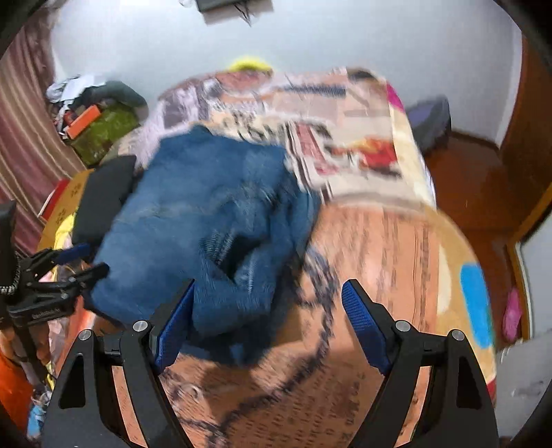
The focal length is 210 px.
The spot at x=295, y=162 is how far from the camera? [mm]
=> 279 millimeters.
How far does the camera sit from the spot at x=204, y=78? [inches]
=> 21.3 inches.
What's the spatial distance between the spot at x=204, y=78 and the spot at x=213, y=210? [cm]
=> 60.7 centimeters.
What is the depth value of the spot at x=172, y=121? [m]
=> 0.481 meters.
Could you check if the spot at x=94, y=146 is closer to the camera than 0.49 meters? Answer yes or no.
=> No.
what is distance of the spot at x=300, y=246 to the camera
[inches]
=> 7.4 inches.
